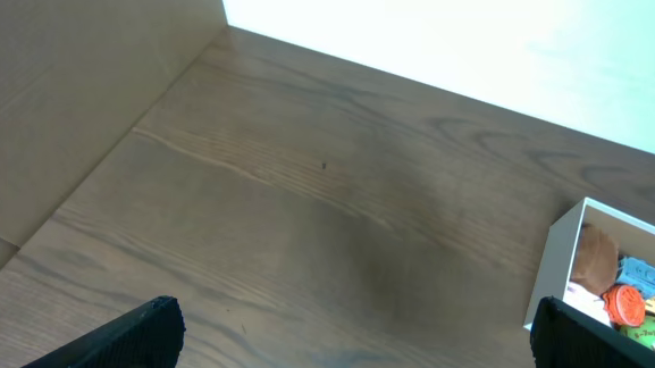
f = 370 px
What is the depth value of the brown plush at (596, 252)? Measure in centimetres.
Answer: That's 50.4 cm.
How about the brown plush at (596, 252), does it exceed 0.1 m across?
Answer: No
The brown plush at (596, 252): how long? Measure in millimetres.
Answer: close to 85 mm
